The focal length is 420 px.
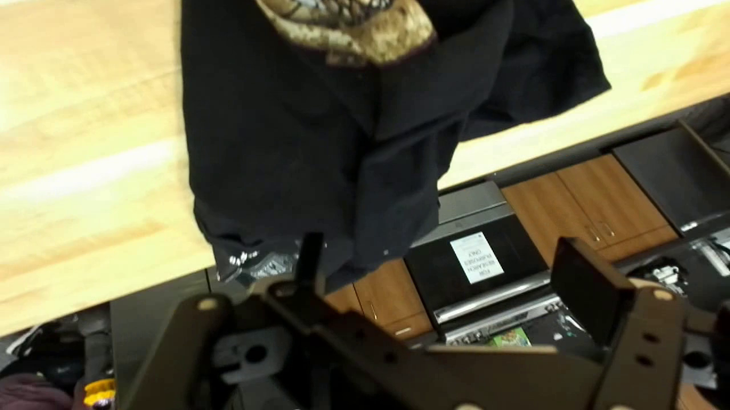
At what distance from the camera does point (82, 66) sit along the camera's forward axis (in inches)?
8.29

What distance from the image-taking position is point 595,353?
2323 millimetres

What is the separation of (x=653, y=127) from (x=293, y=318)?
10.392 feet

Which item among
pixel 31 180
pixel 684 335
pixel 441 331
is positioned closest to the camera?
pixel 684 335

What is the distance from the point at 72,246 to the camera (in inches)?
12.82

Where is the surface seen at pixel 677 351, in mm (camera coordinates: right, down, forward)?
(65, 31, 87)

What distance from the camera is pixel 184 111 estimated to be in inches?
9.79

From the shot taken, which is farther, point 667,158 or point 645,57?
point 667,158

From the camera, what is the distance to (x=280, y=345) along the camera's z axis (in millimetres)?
114

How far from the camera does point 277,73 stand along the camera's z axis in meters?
0.236

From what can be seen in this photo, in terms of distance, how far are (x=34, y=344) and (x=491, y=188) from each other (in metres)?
2.594

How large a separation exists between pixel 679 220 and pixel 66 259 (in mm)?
2799

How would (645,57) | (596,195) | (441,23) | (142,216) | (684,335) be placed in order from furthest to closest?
(596,195) → (645,57) → (142,216) → (441,23) → (684,335)

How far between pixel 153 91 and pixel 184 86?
0.74 inches

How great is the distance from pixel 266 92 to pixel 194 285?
7.382ft

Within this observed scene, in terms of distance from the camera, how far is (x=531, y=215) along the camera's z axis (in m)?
2.471

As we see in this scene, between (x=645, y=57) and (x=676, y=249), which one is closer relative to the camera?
(x=645, y=57)

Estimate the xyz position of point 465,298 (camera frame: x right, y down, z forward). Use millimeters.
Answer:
(537, 508, 2260)

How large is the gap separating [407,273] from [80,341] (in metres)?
1.769

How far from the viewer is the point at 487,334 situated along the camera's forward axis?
90.20 inches

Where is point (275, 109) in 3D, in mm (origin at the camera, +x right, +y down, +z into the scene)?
(-53, -56, 247)

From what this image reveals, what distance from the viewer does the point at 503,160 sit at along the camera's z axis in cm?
48.9

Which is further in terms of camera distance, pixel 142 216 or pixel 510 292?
pixel 510 292
